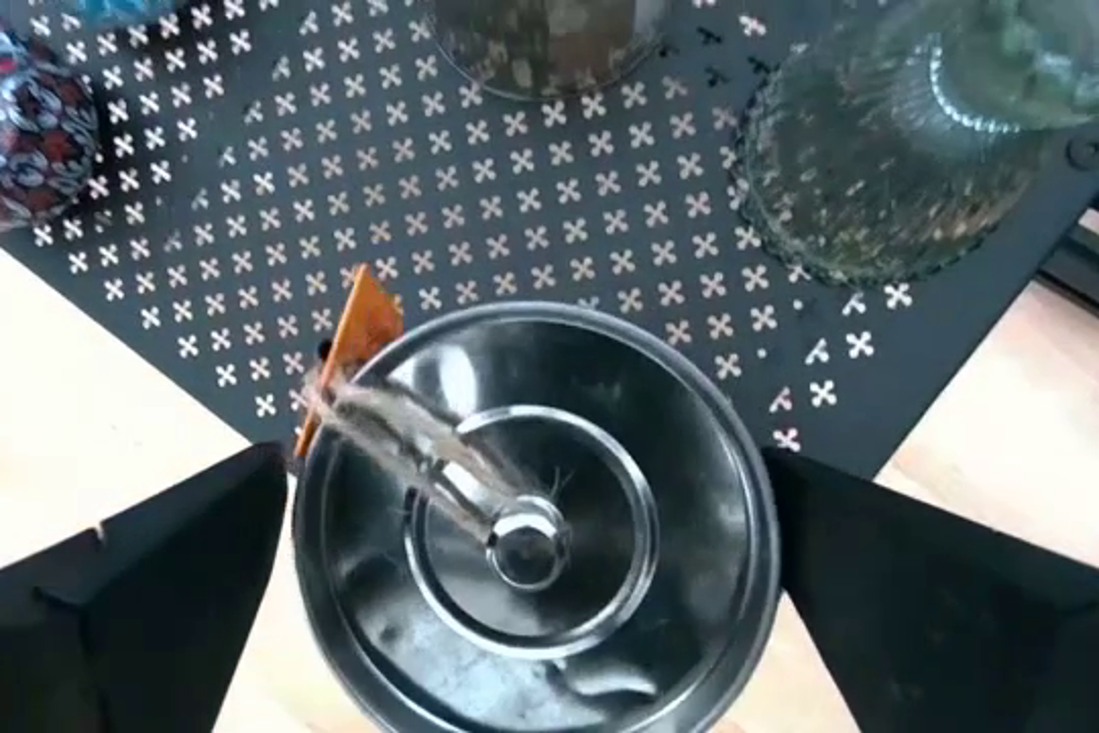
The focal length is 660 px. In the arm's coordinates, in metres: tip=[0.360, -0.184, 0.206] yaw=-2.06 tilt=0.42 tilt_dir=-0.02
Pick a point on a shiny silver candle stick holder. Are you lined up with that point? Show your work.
Shiny silver candle stick holder: at (532, 540)
Where the gripper would land: (529, 478)
Gap right in the picture: about 0.001 m
Gap up in the picture: about -0.006 m
Picture right, in the arm's axes = (cos(yaw), sin(yaw)) = (cos(-2.06), sin(-2.06)) = (-0.470, -0.883)
Picture up, in the arm's axes = (-sin(yaw), cos(yaw)) = (0.883, -0.470)
Move = gap right * picture right + gap up * picture up = 0.001 * (-0.470, -0.883) + (-0.006) * (0.883, -0.470) = (-0.006, 0.002) m
Goal = tip + move = (0.360, -0.184) + (-0.006, 0.002) = (0.354, -0.182) m
Length of the move = sqrt((-0.006)^2 + 0.002^2) = 0.006 m
Lined up (within 0.02 m)? 0.006 < 0.02, so yes
